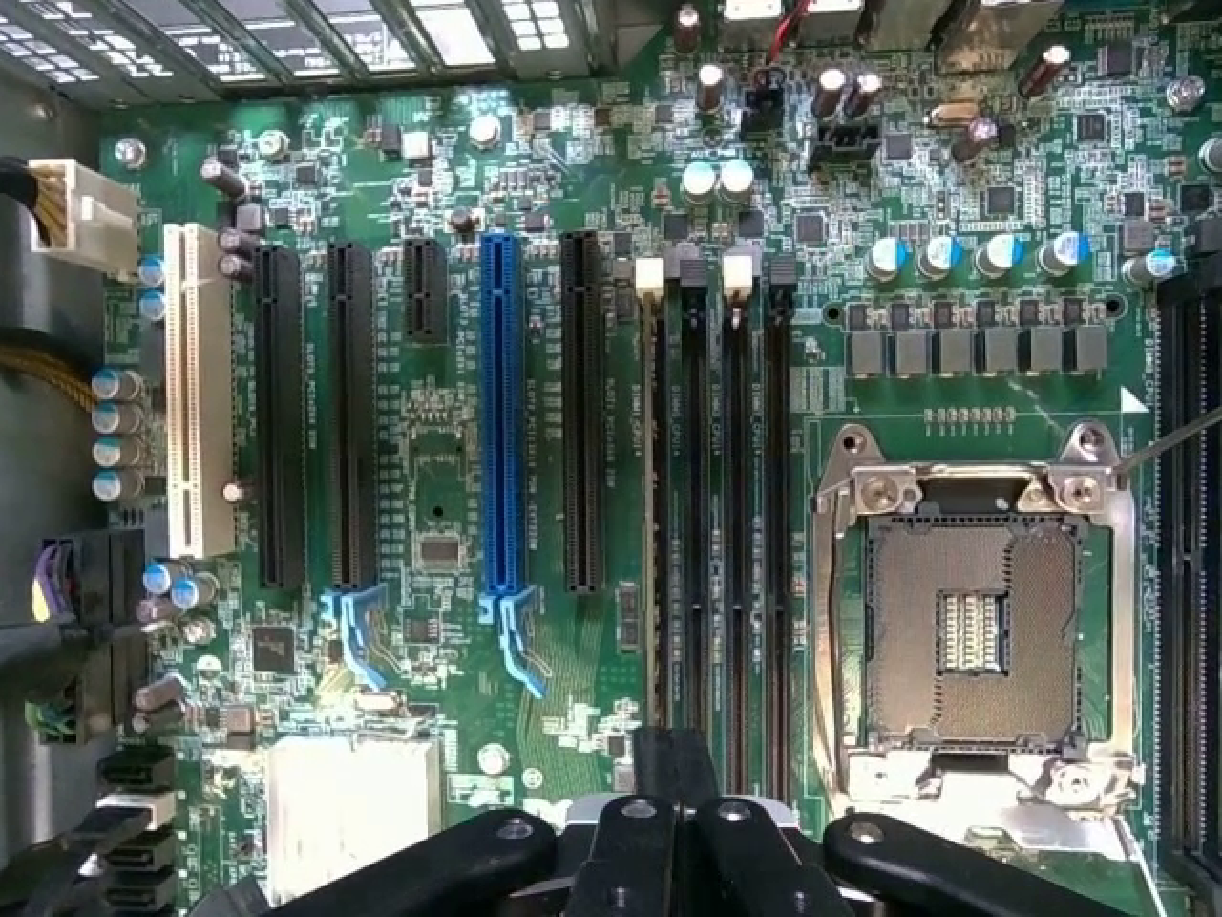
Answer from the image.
Input: Camera-to-CPU socket at (965, 633) range? No need to be exact.
Output: 185 millimeters
Input: For a two-finger grasp, how wide is the CPU socket at (965, 633)? No need to be exact.
Output: 78 millimeters
